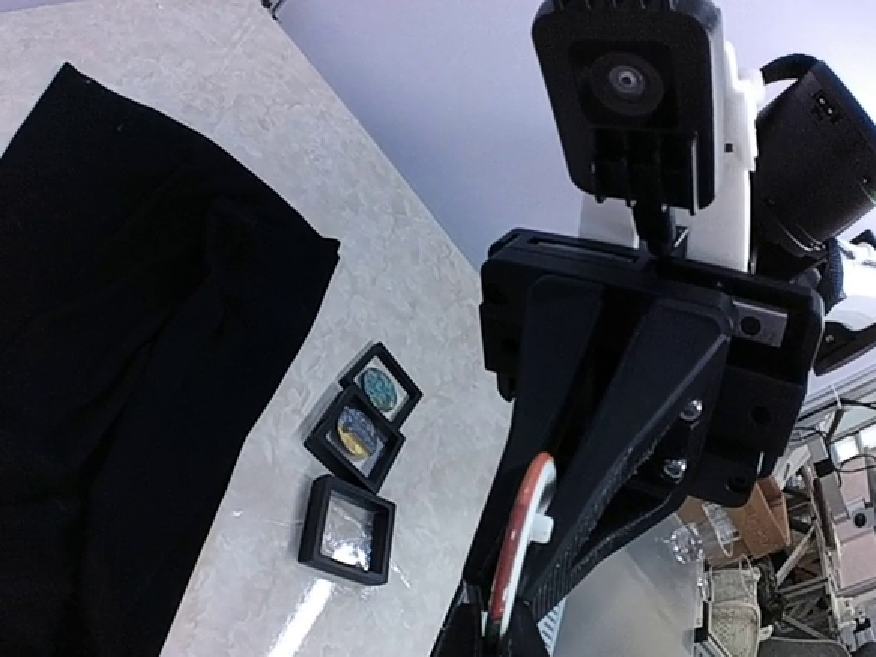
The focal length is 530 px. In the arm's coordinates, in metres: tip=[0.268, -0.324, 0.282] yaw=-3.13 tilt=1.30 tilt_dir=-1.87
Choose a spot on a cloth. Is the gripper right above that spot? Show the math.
Cloth: pixel (166, 281)
Where the gripper would land: (145, 651)
Error right in the picture ~ -0.071 m, ignoring height (the point only appears right of the landing spot because of the viewpoint)
Error up in the picture ~ 0.240 m
Picture right, in the arm's axes = (cos(yaw), sin(yaw)) = (cos(-3.13), sin(-3.13)) = (-1.000, -0.012)
Picture up, in the arm's axes = (-sin(yaw), cos(yaw)) = (0.012, -1.000)
Move = error right * picture right + error up * picture up = -0.071 * (-1.000, -0.012) + 0.240 * (0.012, -1.000) = (0.074, -0.239) m
Goal = tip + move = (0.268, -0.324) + (0.074, -0.239) = (0.342, -0.563) m
Distance to move = sqrt(0.074**2 + (-0.239)**2) = 0.250 m
Lined up (within 0.02 m)? 0.250 >= 0.02, so no
